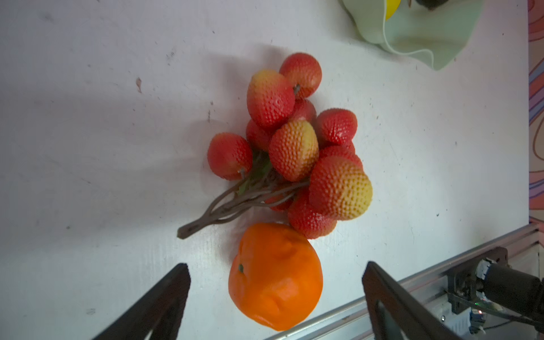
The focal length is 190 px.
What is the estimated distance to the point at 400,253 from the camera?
277 mm

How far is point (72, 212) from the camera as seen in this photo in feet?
0.449

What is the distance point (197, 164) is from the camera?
16.9 centimetres

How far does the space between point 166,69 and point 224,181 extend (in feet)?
0.332

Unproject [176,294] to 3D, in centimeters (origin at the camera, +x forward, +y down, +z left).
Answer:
(8.3, 5.2, 4.2)

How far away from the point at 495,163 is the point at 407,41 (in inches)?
12.90

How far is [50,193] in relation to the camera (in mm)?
133

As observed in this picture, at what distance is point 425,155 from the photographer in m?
0.297

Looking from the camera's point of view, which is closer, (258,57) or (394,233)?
(258,57)

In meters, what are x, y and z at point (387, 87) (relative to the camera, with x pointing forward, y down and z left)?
(0.263, -0.103, -0.157)

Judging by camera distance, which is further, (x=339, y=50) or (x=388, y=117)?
(x=388, y=117)

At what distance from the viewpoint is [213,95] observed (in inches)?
6.86

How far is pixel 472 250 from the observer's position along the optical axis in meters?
0.357

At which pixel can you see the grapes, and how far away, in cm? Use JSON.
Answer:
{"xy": [294, 147], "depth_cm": 12.4}

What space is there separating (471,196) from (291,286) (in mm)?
419

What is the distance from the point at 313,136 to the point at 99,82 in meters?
0.163

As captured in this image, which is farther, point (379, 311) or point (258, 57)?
point (258, 57)

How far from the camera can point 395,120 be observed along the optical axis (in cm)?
27.0
